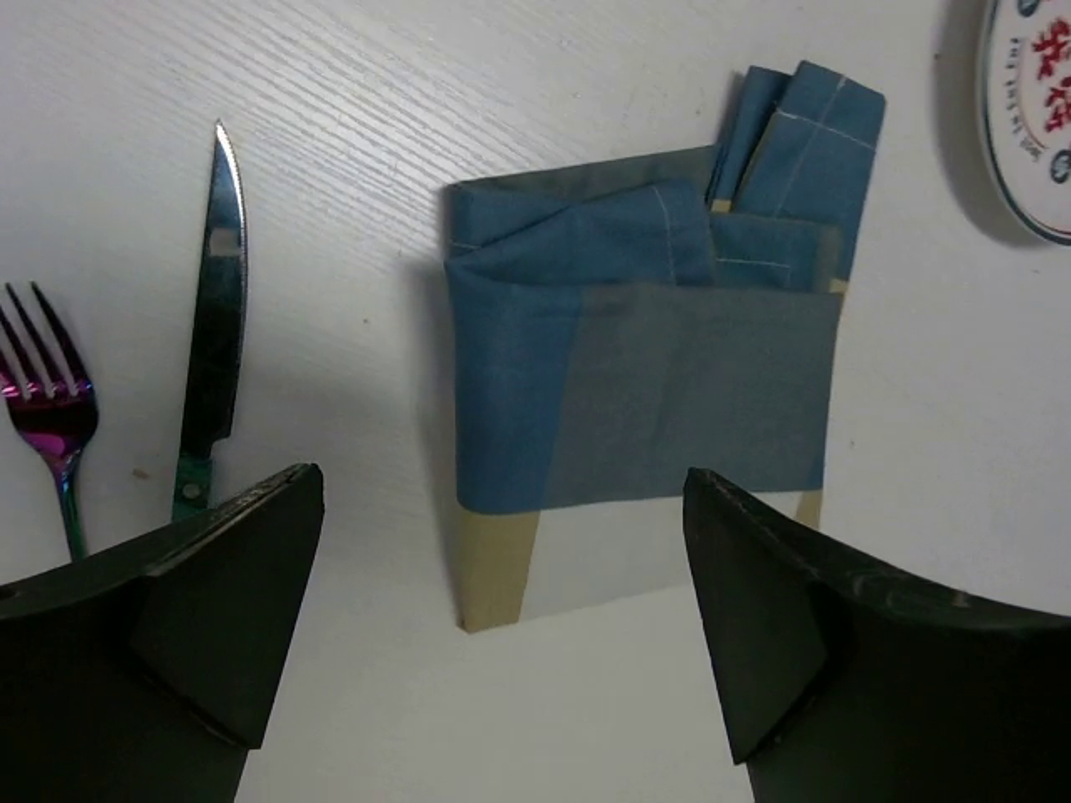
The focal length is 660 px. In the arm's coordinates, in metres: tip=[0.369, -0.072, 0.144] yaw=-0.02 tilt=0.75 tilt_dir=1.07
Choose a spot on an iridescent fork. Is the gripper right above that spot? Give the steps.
Iridescent fork: at (54, 410)
Where the gripper would land: (385, 378)
Offset right in the image ≈ -0.116 m
Offset up in the image ≈ -0.003 m
Image right, in the arm's axes = (cos(yaw), sin(yaw)) = (cos(-0.02), sin(-0.02)) = (1.000, -0.020)
Image up, in the arm's axes = (-sin(yaw), cos(yaw)) = (0.020, 1.000)
Move = offset right * image right + offset up * image up = -0.116 * (1.000, -0.020) + (-0.003) * (0.020, 1.000) = (-0.116, -0.001) m
Target = tip + move = (0.369, -0.072) + (-0.116, -0.001) = (0.253, -0.073) m
Length of the move = sqrt((-0.116)^2 + (-0.001)^2) = 0.116 m
Lined up (within 0.02 m)? 0.116 >= 0.02, so no
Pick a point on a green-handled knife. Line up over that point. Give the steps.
Green-handled knife: at (225, 263)
Where the gripper would land: (385, 378)
Offset right in the image ≈ -0.056 m
Offset up in the image ≈ 0.047 m
Image right, in the arm's axes = (cos(yaw), sin(yaw)) = (cos(-0.02), sin(-0.02)) = (1.000, -0.020)
Image up, in the arm's axes = (-sin(yaw), cos(yaw)) = (0.020, 1.000)
Move = offset right * image right + offset up * image up = -0.056 * (1.000, -0.020) + 0.047 * (0.020, 1.000) = (-0.055, 0.048) m
Target = tip + move = (0.369, -0.072) + (-0.055, 0.048) = (0.314, -0.024) m
Length of the move = sqrt((-0.055)^2 + 0.048^2) = 0.073 m
Lined up to begin with (within 0.02 m)? 0.073 >= 0.02, so no
